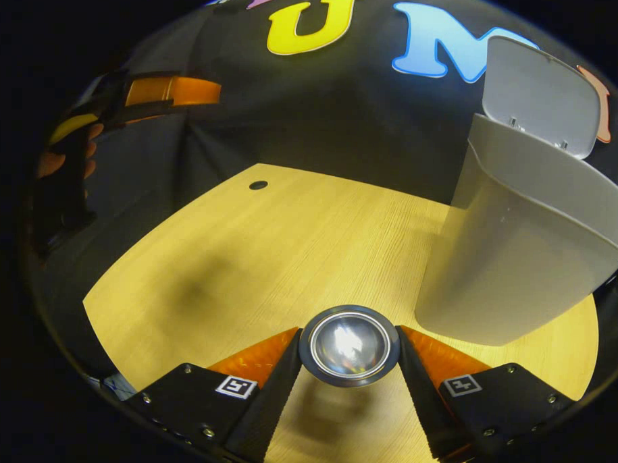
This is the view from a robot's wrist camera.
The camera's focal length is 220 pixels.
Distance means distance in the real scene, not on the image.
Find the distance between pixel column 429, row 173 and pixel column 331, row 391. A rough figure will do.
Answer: about 513 mm
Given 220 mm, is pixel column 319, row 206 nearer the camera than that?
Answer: no
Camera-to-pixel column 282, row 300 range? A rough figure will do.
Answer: about 296 mm
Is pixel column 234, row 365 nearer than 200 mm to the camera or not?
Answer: yes
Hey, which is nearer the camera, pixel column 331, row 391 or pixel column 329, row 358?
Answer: pixel column 329, row 358
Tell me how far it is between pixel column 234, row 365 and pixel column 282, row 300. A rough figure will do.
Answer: about 211 mm
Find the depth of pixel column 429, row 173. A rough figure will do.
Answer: about 424 mm
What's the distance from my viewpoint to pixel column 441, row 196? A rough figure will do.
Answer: about 448 mm
